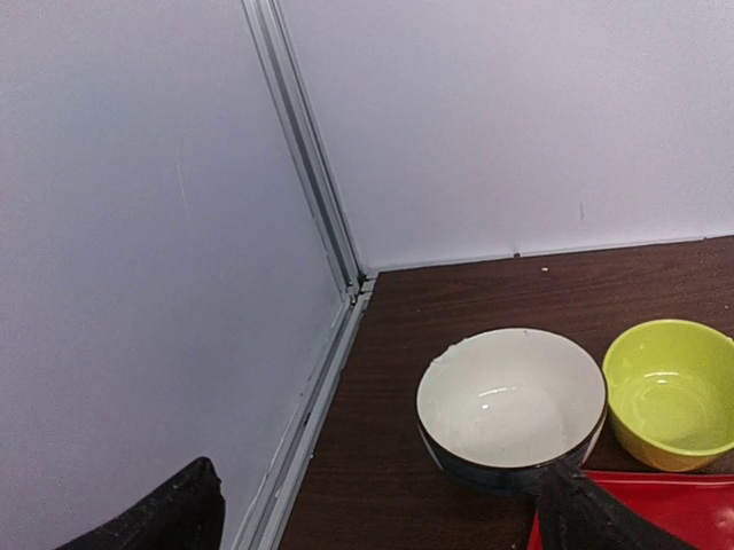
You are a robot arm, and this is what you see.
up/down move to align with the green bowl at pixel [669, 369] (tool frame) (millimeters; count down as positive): 64
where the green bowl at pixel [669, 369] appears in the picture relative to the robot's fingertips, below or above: above
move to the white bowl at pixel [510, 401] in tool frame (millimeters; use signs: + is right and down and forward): (90, 89, 132)
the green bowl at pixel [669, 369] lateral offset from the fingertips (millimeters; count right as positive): 216
